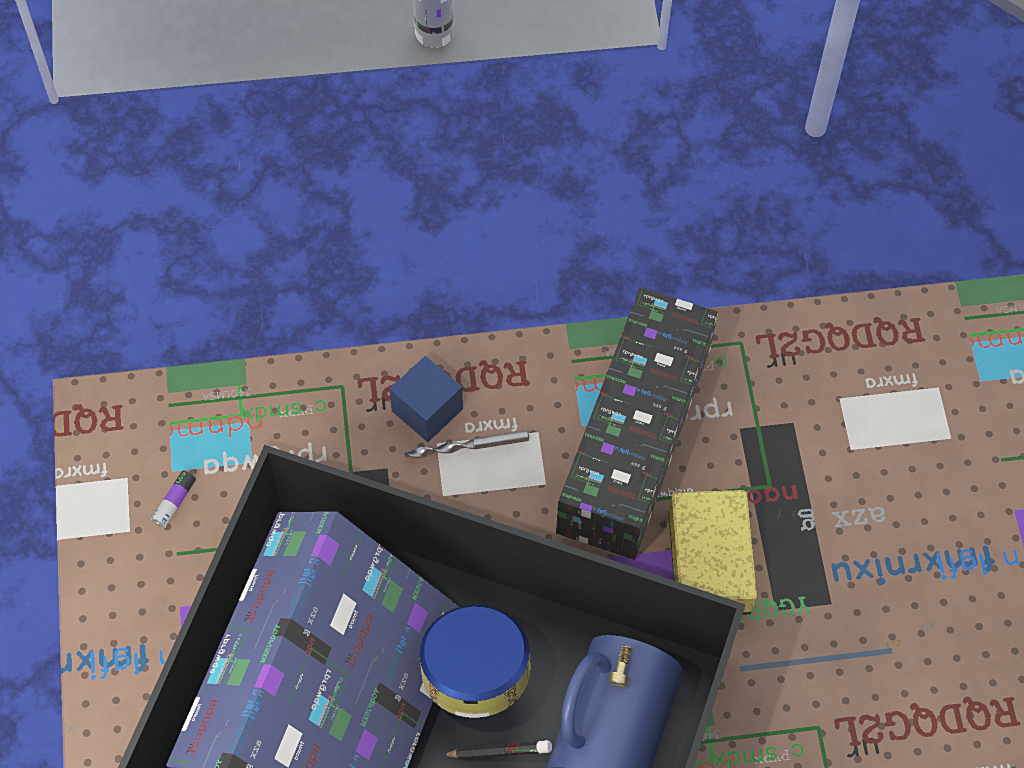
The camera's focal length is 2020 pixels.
The estimated depth of the box at 636,423 from the camera is 168 centimetres.
The vector from the battery at 173,499 to the spot at 27,539 has a length of 78 centimetres.
In the real scene, the box at 636,423 and the pencil at 501,750 are separated by 29 centimetres, point to point.
In this image, the depth of the pencil at 501,750 is roughly 159 centimetres.
The actual distance between the spot at 428,506 and the spot at 55,709 is close to 91 centimetres.
Measured point to point, the spot at 51,270 and the spot at 474,442 are 103 centimetres apart.
